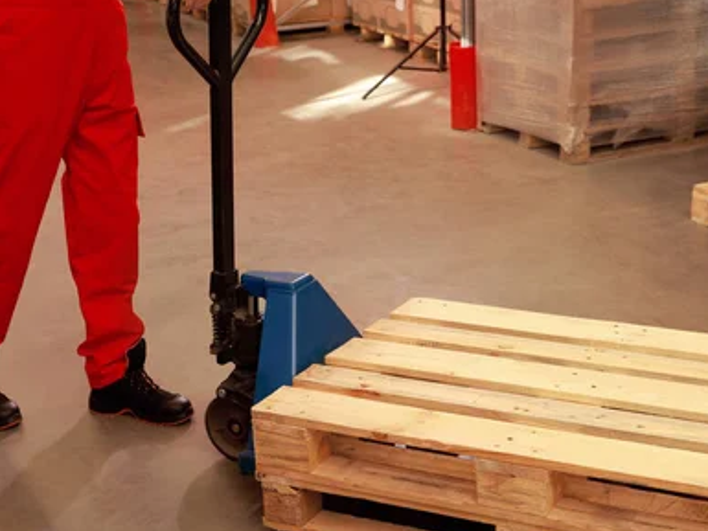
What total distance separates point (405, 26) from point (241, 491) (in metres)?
7.01

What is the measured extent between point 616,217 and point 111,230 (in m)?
2.77

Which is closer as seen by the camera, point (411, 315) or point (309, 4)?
point (411, 315)

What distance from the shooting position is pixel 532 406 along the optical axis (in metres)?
3.22

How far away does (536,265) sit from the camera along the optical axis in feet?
17.8

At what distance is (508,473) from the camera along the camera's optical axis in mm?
2993

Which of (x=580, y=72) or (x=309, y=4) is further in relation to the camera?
(x=309, y=4)

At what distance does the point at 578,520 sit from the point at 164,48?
8656mm

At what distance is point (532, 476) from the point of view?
2.96 m

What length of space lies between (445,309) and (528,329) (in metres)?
0.32

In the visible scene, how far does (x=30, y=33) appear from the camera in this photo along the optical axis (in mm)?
3615

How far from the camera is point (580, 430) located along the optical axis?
3093 mm

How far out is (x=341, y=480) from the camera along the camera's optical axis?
127 inches

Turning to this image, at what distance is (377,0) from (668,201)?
16.0 feet

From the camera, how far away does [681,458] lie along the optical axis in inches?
114

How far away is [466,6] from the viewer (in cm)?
751

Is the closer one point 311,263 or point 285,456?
point 285,456

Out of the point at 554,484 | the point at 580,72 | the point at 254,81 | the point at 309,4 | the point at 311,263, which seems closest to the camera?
the point at 554,484

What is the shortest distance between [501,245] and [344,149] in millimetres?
1998

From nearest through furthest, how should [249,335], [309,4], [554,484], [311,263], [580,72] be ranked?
[554,484] → [249,335] → [311,263] → [580,72] → [309,4]

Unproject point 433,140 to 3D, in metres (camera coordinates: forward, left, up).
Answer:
(7.60, -0.44, 0.70)

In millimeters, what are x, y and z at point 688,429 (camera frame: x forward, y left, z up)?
(3045, -757, -370)

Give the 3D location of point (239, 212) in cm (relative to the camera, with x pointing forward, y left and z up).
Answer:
(645, 54, 25)
